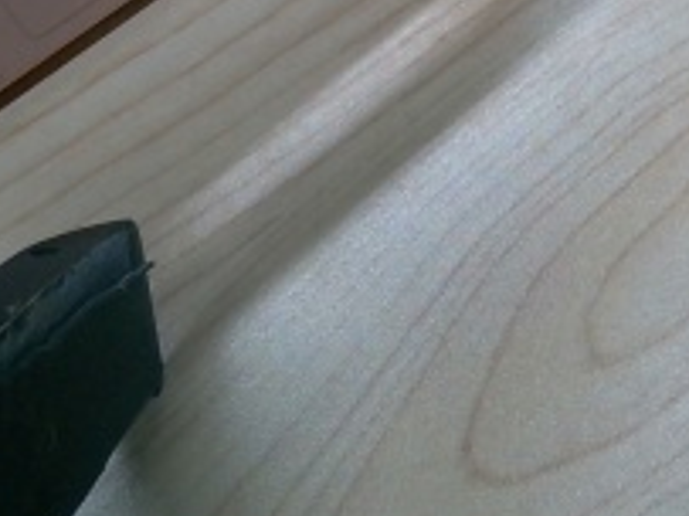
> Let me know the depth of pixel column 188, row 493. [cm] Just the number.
9.3
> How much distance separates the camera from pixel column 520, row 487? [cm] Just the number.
8.7
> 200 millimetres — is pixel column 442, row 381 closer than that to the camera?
yes
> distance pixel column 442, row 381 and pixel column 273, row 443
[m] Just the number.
0.022
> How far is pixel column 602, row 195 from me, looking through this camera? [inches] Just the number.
4.0
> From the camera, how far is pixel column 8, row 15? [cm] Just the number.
10.8
